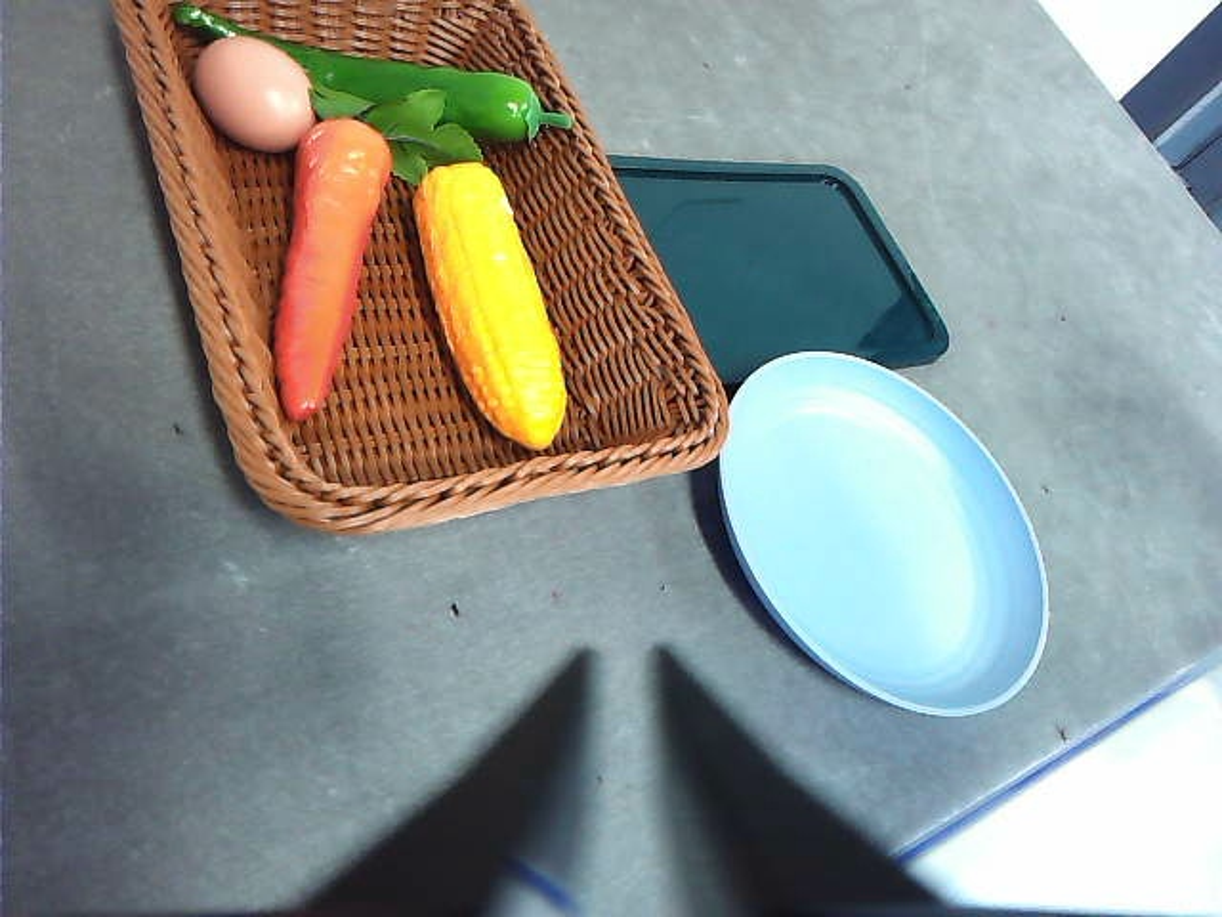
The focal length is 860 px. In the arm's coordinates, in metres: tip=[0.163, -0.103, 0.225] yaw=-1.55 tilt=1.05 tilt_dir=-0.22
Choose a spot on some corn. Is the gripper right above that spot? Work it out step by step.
Corn: at (478, 262)
Going straight down, the gripper lands: below the picture
Offset right in the picture ≈ -0.009 m
Offset up in the picture ≈ 0.233 m
Picture right, in the arm's axes = (cos(yaw), sin(yaw)) = (cos(-1.55), sin(-1.55)) = (0.021, -1.000)
Picture up, in the arm's axes = (-sin(yaw), cos(yaw)) = (1.000, 0.021)
Move = offset right * picture right + offset up * picture up = -0.009 * (0.021, -1.000) + 0.233 * (1.000, 0.021) = (0.233, 0.014) m
Goal = tip + move = (0.163, -0.103) + (0.233, 0.014) = (0.396, -0.089) m
Distance to move = sqrt(0.233^2 + 0.014^2) = 0.233 m
Lined up (within 0.02 m)? 0.233 >= 0.02, so no
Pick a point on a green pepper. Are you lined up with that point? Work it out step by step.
Green pepper: at (499, 106)
Going straight down, the gripper lands: below the picture
Offset right in the picture ≈ -0.010 m
Offset up in the picture ≈ 0.334 m
Picture right, in the arm's axes = (cos(yaw), sin(yaw)) = (cos(-1.55), sin(-1.55)) = (0.021, -1.000)
Picture up, in the arm's axes = (-sin(yaw), cos(yaw)) = (1.000, 0.021)
Move = offset right * picture right + offset up * picture up = -0.010 * (0.021, -1.000) + 0.334 * (1.000, 0.021) = (0.334, 0.017) m
Goal = tip + move = (0.163, -0.103) + (0.334, 0.017) = (0.497, -0.086) m
Distance to move = sqrt(0.334^2 + 0.017^2) = 0.334 m
Lined up (within 0.02 m)? 0.334 >= 0.02, so no
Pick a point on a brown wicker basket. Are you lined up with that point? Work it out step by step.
Brown wicker basket: at (401, 453)
Going straight down, the gripper lands: below the picture
Offset right in the picture ≈ -0.021 m
Offset up in the picture ≈ 0.164 m
Picture right, in the arm's axes = (cos(yaw), sin(yaw)) = (cos(-1.55), sin(-1.55)) = (0.021, -1.000)
Picture up, in the arm's axes = (-sin(yaw), cos(yaw)) = (1.000, 0.021)
Move = offset right * picture right + offset up * picture up = -0.021 * (0.021, -1.000) + 0.164 * (1.000, 0.021) = (0.164, 0.024) m
Goal = tip + move = (0.163, -0.103) + (0.164, 0.024) = (0.327, -0.079) m
Distance to move = sqrt(0.164^2 + 0.024^2) = 0.166 m
Lined up (within 0.02 m)? 0.166 >= 0.02, so no
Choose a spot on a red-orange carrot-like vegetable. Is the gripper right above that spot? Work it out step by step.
Red-orange carrot-like vegetable: at (340, 153)
Going straight down, the gripper lands: below the picture
Offset right in the picture ≈ -0.071 m
Offset up in the picture ≈ 0.272 m
Picture right, in the arm's axes = (cos(yaw), sin(yaw)) = (cos(-1.55), sin(-1.55)) = (0.021, -1.000)
Picture up, in the arm's axes = (-sin(yaw), cos(yaw)) = (1.000, 0.021)
Move = offset right * picture right + offset up * picture up = -0.071 * (0.021, -1.000) + 0.272 * (1.000, 0.021) = (0.271, 0.077) m
Goal = tip + move = (0.163, -0.103) + (0.271, 0.077) = (0.434, -0.026) m
Distance to move = sqrt(0.271^2 + 0.077^2) = 0.282 m
Lined up (within 0.02 m)? 0.282 >= 0.02, so no
